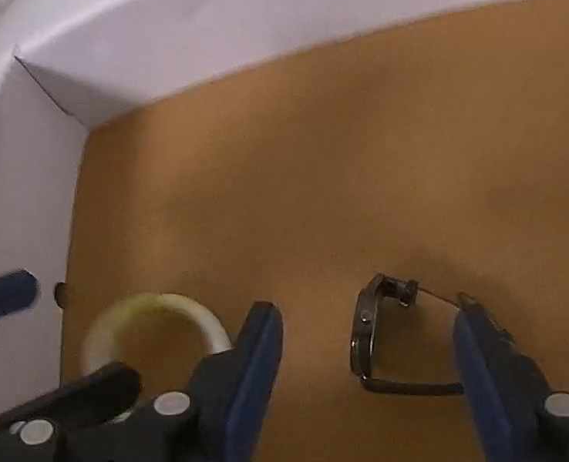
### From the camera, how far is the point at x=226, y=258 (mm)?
265 millimetres.

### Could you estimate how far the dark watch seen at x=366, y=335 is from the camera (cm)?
19.6 centimetres.

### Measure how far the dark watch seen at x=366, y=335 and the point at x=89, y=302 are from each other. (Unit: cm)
18.2 centimetres.

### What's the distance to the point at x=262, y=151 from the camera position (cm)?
29.1 centimetres.

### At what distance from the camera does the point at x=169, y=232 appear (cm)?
28.6 centimetres.

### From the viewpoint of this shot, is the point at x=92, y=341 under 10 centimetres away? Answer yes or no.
No.

